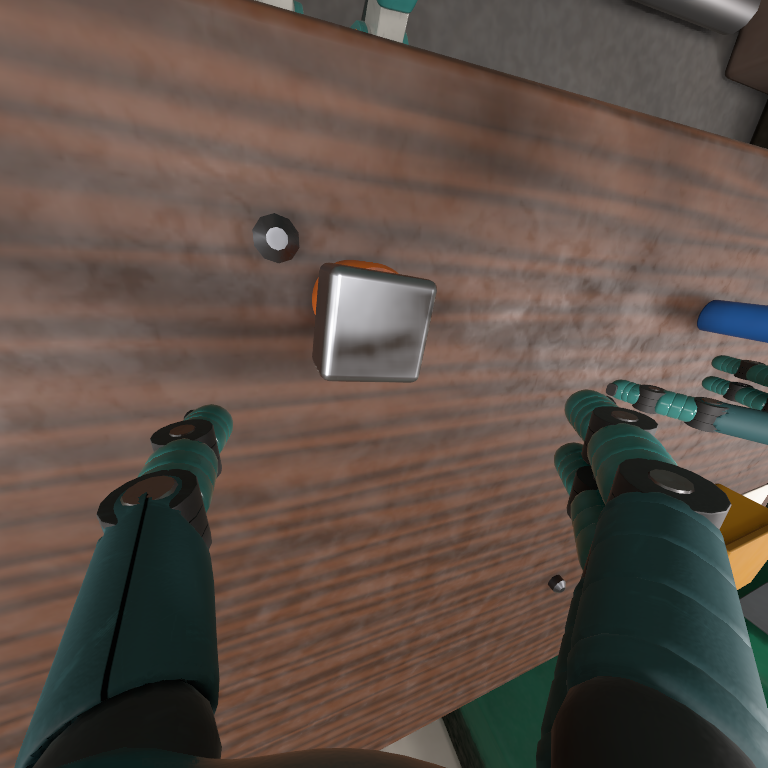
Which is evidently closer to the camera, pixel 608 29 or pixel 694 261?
pixel 694 261

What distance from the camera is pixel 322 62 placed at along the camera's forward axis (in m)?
0.275

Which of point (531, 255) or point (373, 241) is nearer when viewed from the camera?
point (373, 241)

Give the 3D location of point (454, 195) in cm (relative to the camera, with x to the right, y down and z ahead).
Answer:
(8.2, -21.9, 36.0)

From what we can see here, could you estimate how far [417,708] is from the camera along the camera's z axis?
858 mm

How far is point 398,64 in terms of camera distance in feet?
0.967

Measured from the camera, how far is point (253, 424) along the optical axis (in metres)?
0.380

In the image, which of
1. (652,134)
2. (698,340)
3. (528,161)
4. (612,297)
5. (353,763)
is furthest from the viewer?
(698,340)

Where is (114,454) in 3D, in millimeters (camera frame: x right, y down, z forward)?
(-293, 77, 337)

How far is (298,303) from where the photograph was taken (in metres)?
0.345

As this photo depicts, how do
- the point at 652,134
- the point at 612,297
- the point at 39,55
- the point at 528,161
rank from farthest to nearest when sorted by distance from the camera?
the point at 612,297
the point at 652,134
the point at 528,161
the point at 39,55

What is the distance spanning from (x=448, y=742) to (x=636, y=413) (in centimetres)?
287.4

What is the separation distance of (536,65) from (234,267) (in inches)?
59.14

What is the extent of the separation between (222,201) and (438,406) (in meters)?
0.360

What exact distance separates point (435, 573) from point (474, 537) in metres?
0.109

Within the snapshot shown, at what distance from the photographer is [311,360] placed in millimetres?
375

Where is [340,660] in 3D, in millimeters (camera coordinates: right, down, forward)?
(-89, 568, 638)

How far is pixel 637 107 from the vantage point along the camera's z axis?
4.384 feet

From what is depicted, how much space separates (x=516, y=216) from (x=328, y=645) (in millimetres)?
802

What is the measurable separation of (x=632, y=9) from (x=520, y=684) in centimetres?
339.2

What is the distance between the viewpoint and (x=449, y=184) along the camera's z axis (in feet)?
1.159

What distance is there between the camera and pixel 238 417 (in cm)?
37.0

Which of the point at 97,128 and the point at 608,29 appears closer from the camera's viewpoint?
the point at 97,128
